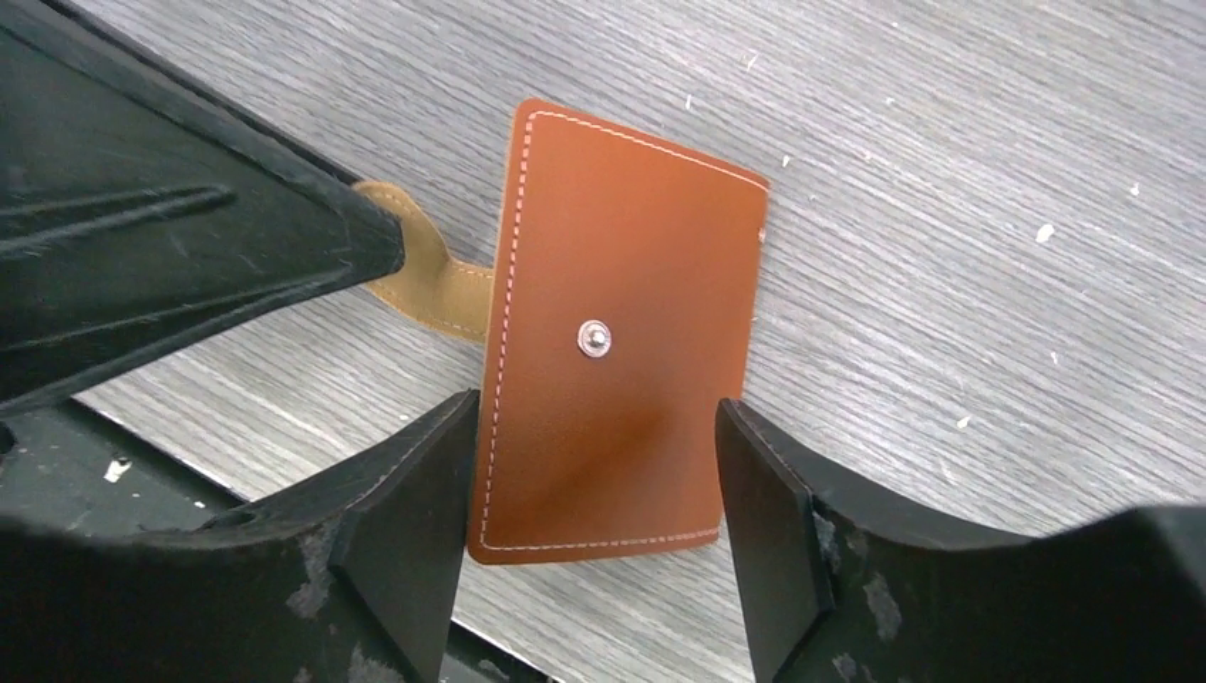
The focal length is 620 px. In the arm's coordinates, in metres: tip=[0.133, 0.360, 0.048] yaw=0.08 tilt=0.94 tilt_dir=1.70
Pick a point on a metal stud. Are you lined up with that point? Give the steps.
Metal stud: at (592, 333)
Where the gripper would land if it went straight down: (594, 413)
Offset right in the image ~ 0.000 m
Offset up in the image ~ 0.019 m
Image right, in the arm's axes = (cos(yaw), sin(yaw)) = (cos(0.08), sin(0.08)) = (0.997, 0.080)
Image up, in the arm's axes = (-sin(yaw), cos(yaw)) = (-0.080, 0.997)
Move = offset right * image right + offset up * image up = 0.000 * (0.997, 0.080) + 0.019 * (-0.080, 0.997) = (-0.002, 0.019) m
New position = tip + move = (0.133, 0.360) + (-0.002, 0.019) = (0.131, 0.379) m
Length of the move = sqrt((-0.002)**2 + 0.019**2) = 0.019 m
Lined up (within 0.02 m)? 0.019 < 0.02, so yes
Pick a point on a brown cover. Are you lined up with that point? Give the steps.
Brown cover: at (630, 249)
Where the gripper would land if it went straight down: (594, 413)
Offset right in the image ~ 0.009 m
Offset up in the image ~ 0.039 m
Image right, in the arm's axes = (cos(yaw), sin(yaw)) = (cos(0.08), sin(0.08)) = (0.997, 0.080)
Image up, in the arm's axes = (-sin(yaw), cos(yaw)) = (-0.080, 0.997)
Move = offset right * image right + offset up * image up = 0.009 * (0.997, 0.080) + 0.039 * (-0.080, 0.997) = (0.006, 0.040) m
New position = tip + move = (0.133, 0.360) + (0.006, 0.040) = (0.139, 0.400) m
Length of the move = sqrt(0.006**2 + 0.040**2) = 0.040 m
Lined up (within 0.02 m)? 0.040 >= 0.02, so no
